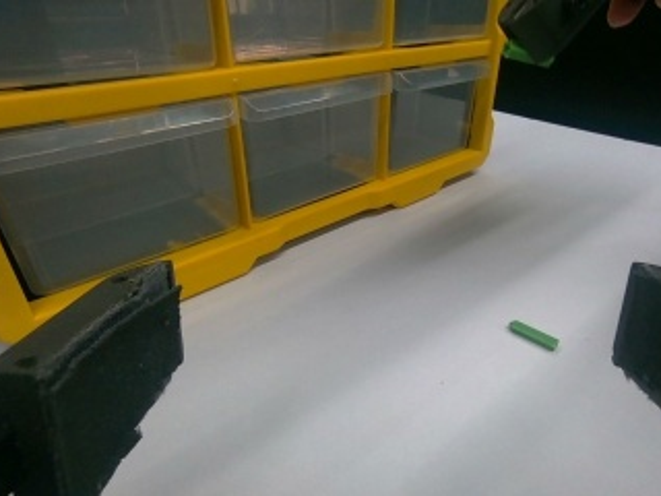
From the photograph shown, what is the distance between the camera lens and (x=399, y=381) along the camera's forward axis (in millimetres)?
213

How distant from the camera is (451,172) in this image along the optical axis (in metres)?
0.393

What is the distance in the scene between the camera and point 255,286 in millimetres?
279

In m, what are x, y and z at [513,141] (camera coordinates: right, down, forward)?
(0.215, -0.125, 0.514)

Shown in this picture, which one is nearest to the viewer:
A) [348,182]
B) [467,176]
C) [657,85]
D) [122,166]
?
[122,166]

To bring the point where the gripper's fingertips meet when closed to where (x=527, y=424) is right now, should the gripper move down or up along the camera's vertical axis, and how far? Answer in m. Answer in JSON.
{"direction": "down", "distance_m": 0.070}

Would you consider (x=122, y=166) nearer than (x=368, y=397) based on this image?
No

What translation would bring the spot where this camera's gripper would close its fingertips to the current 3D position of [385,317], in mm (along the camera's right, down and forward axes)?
(15, 32, 140)

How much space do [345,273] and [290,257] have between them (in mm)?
43

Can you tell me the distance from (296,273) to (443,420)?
0.438 ft

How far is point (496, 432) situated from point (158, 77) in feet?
0.736

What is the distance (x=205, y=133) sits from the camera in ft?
0.806

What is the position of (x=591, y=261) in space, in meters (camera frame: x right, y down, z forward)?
(0.179, 0.009, 0.296)

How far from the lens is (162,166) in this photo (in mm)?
241

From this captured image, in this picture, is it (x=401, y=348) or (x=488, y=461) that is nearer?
(x=488, y=461)

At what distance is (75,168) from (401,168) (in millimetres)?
234

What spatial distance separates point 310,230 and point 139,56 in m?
0.149

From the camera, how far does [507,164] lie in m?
0.450

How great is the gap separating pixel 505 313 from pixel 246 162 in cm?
17.5

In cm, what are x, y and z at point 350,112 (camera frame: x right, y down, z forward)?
(1.4, -9.3, 30.8)

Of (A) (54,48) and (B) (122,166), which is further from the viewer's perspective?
(B) (122,166)

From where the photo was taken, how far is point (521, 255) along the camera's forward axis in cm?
30.4

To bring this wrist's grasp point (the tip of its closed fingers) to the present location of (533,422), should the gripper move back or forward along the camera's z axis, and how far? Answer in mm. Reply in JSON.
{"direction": "forward", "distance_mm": 78}

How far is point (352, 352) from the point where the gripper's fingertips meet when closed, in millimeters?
125

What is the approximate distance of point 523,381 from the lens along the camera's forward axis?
0.690 feet

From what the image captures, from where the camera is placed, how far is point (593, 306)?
25.6 centimetres

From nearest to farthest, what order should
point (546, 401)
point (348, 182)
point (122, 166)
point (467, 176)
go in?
point (546, 401) → point (122, 166) → point (348, 182) → point (467, 176)
